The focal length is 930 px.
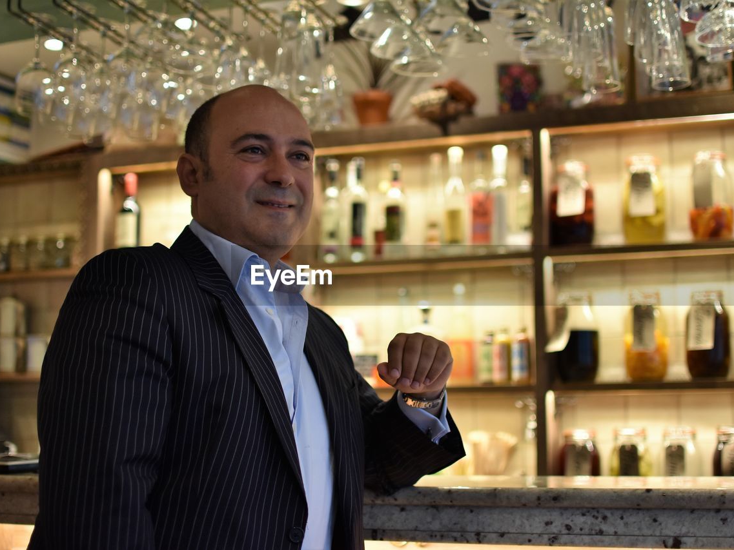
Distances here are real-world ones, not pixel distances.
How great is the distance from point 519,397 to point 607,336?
366 mm

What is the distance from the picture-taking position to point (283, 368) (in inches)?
50.5

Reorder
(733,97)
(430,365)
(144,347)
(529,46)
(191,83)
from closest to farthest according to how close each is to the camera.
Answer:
(144,347), (430,365), (529,46), (191,83), (733,97)

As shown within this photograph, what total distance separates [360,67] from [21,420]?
207 centimetres

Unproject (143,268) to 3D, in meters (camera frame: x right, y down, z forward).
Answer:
(-0.28, -0.01, 1.18)

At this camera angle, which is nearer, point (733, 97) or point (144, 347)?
point (144, 347)

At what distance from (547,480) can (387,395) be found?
73.9 inches

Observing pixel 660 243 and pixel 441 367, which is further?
pixel 660 243

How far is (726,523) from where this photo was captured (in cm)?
133

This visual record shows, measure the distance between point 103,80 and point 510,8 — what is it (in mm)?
1086

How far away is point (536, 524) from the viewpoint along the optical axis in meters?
1.40

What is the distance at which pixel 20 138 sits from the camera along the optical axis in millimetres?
4304

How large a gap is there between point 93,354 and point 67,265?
296 cm

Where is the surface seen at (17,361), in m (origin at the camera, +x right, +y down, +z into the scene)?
(-1.49, 0.37, 3.94)

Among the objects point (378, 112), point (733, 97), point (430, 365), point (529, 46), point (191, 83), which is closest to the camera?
point (430, 365)

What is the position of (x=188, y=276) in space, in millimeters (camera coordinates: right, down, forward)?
(-238, 2, 1237)

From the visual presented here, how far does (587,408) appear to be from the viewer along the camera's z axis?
324 centimetres

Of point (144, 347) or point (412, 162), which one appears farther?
point (412, 162)

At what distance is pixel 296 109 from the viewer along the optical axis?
1448 millimetres

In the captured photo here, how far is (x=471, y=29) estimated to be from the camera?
2.16 meters

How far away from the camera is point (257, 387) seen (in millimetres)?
1186

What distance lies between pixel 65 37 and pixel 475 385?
1.75 m

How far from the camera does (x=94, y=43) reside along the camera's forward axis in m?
4.04
